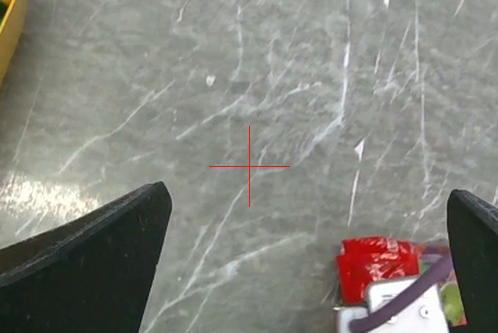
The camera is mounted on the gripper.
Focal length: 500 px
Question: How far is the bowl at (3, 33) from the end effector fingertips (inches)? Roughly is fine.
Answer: approximately 11 inches

